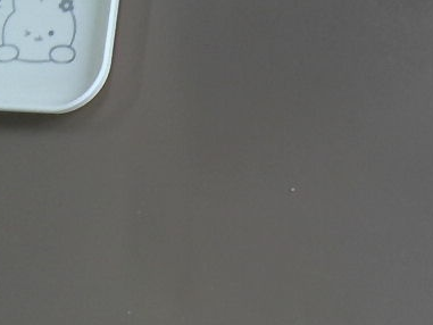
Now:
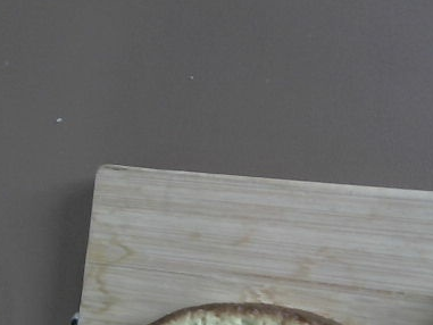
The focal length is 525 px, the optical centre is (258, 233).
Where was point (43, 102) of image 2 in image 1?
[23, 322]
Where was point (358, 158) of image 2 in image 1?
out of view
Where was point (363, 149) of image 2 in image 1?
out of view
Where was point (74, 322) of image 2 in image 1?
out of view
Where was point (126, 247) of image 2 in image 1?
out of view
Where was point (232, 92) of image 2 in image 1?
out of view
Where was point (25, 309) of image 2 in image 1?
out of view
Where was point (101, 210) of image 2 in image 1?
out of view
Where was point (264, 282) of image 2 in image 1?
out of view
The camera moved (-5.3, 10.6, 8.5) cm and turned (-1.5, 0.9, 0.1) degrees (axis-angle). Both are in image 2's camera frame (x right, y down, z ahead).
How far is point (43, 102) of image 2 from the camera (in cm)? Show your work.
Match in image 1: (23, 322)
Lens distortion: small
Corrected for the turn = (23, 322) rotated by (1.5, -0.9, -0.1) degrees = (14, 309)
Parallax in y = 309 − 102 = 207 px
Pixels from centre = 309 − 233 = 76 px
Depth = (focal length × move down − pixels from centre × move ahead) ÷ parallax = (525 × 10.6 − 76 × 8.5) ÷ 207 = (5565 − 646) ÷ 207 = 4919 ÷ 207 = 23.8 cm
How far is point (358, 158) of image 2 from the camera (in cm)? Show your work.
Match in image 1: out of view, so can't triangulate
Depth ≈ 21.3 cm
